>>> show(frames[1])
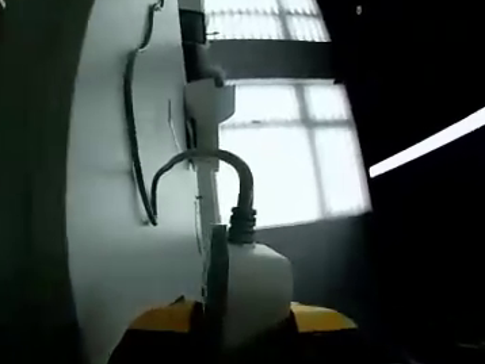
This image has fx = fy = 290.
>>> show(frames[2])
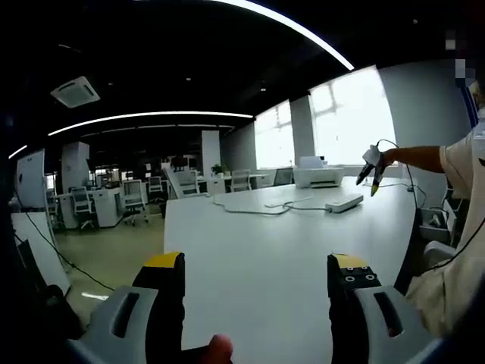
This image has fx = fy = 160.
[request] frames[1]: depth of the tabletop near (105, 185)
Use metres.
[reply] 0.18 m
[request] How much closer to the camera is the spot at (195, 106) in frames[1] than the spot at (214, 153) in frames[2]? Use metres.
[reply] 4.77 m
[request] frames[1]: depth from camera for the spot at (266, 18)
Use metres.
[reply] 3.58 m
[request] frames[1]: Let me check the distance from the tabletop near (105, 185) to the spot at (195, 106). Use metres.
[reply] 1.13 m
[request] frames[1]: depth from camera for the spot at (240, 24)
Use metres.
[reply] 3.51 m
